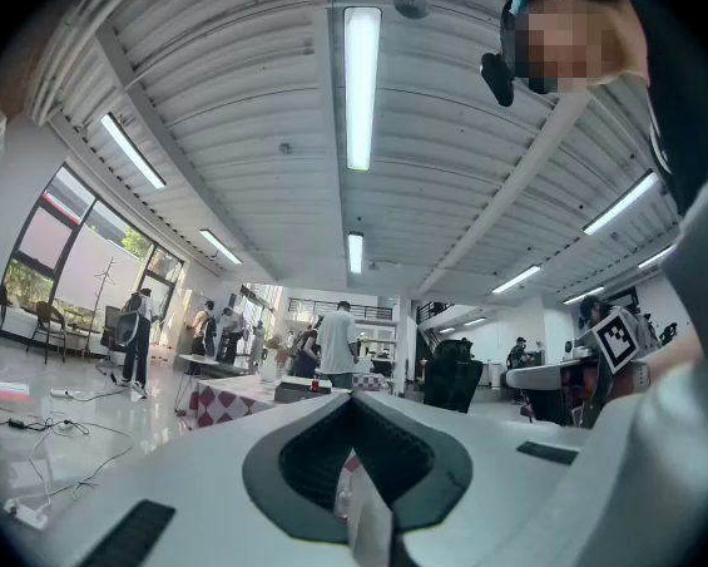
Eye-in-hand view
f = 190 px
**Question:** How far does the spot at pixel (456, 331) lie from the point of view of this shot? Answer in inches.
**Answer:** 214.4 inches

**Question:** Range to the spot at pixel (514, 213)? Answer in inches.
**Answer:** 82.4 inches

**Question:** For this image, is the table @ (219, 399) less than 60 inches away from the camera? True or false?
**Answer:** true

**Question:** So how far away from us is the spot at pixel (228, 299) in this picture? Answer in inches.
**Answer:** 194.6 inches

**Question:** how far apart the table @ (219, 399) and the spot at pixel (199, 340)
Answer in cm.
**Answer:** 377.3 centimetres

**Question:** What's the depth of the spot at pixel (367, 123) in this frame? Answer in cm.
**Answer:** 117.9 centimetres

